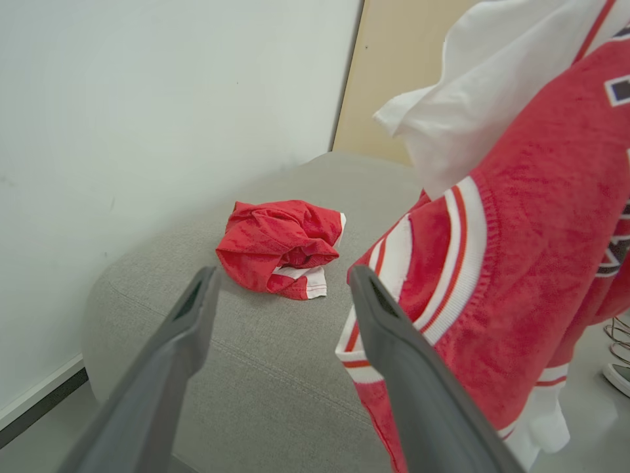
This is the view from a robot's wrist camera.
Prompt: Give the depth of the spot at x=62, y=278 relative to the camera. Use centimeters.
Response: Approx. 48cm

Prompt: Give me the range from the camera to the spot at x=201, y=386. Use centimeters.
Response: Approx. 35cm

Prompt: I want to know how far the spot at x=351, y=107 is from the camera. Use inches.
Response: Approx. 56in

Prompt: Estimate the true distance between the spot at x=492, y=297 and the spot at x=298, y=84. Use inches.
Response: Approx. 42in

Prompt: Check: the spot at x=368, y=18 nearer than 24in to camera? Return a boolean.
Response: False

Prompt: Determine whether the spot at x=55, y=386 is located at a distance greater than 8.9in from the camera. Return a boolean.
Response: True

